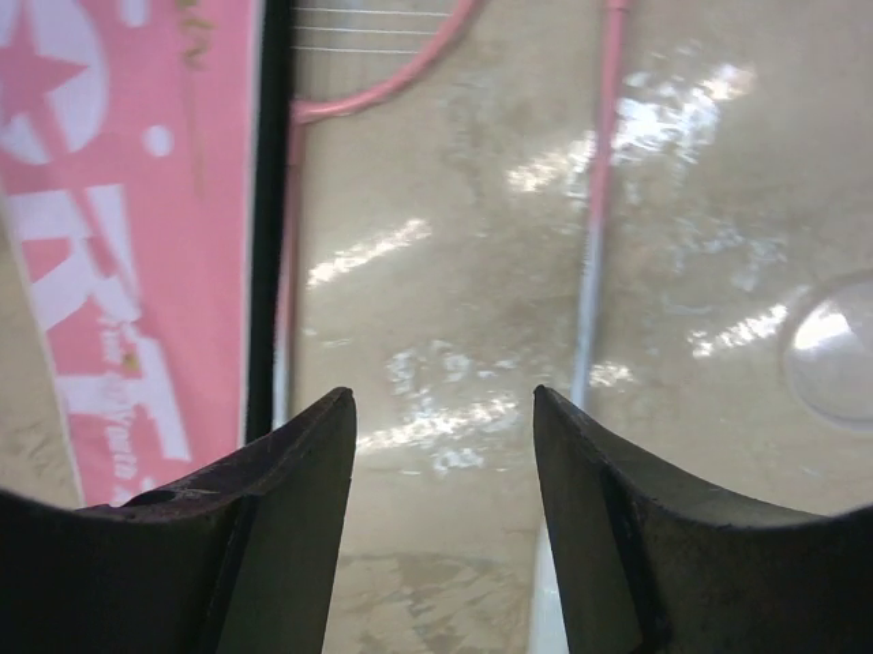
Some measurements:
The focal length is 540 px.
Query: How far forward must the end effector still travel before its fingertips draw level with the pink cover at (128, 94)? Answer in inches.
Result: 7.4
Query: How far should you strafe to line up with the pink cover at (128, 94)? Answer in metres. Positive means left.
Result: 0.163
